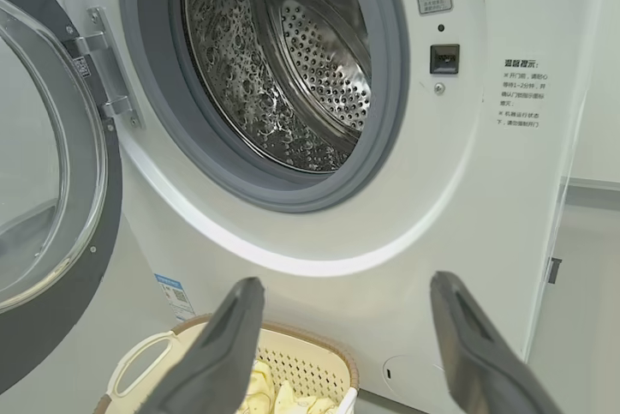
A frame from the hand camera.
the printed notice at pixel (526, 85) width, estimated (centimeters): 3.0
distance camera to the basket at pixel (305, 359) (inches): 21.7
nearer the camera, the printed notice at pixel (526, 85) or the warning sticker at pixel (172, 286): printed notice
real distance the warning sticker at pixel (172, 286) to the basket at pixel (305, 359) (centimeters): 27.4
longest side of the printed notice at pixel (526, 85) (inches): 1.8
